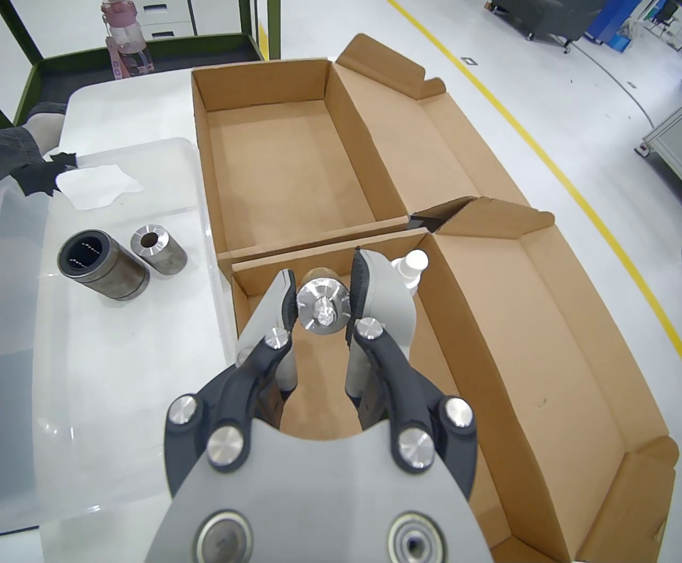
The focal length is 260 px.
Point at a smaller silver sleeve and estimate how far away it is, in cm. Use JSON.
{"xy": [157, 249], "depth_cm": 25.7}
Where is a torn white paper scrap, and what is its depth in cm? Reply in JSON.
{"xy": [96, 187], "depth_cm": 26.2}
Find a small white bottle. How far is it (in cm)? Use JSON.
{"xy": [412, 264], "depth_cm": 17.5}
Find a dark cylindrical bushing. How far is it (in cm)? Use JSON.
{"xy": [102, 264], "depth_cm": 22.4}
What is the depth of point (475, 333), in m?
0.244
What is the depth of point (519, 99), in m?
1.755
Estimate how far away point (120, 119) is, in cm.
39.0
